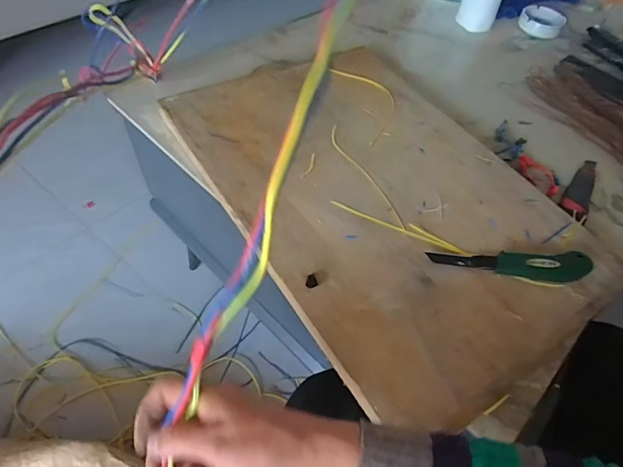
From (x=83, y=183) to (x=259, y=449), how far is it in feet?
3.54

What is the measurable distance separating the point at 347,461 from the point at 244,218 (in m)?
0.32

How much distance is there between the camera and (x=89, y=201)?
1.16 metres

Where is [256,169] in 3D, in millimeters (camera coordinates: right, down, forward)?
(-75, -89, 602)

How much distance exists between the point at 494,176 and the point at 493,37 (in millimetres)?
478

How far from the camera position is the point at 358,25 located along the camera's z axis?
0.90m

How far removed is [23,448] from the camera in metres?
0.67

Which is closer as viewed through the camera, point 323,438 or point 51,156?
point 323,438

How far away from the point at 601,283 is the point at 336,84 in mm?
486

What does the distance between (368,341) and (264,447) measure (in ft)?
0.58

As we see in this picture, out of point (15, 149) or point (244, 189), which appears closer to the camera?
point (15, 149)

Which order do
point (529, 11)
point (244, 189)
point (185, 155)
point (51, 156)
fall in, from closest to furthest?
point (244, 189)
point (185, 155)
point (529, 11)
point (51, 156)

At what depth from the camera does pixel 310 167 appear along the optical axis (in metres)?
0.59

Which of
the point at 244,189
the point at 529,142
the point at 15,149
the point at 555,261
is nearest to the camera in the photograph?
the point at 15,149

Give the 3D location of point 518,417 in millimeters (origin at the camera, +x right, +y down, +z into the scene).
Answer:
(212, 189, 418)

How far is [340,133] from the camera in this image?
637 mm

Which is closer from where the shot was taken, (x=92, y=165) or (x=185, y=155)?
(x=185, y=155)

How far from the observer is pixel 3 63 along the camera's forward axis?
134.0 cm

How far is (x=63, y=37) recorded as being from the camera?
141.3 cm

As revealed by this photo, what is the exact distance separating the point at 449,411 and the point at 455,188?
1.001 feet

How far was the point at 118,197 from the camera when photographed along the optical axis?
45.96 inches

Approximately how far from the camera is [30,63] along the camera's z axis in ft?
4.54

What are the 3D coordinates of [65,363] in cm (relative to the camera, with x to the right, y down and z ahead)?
(-48.5, 25.8, 89.4)
